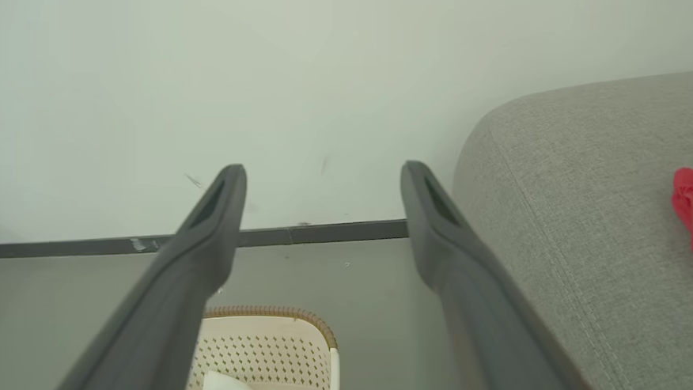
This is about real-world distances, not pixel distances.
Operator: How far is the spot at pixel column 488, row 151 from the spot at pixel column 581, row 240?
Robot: It's about 6.3 in.
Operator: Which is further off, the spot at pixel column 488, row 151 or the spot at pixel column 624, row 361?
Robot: The spot at pixel column 488, row 151 is the more distant one.
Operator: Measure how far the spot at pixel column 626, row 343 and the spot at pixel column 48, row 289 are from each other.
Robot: Around 39.0 in.
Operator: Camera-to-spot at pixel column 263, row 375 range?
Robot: The depth is 22.3 in.
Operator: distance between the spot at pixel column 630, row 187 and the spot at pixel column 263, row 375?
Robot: About 19.3 in.
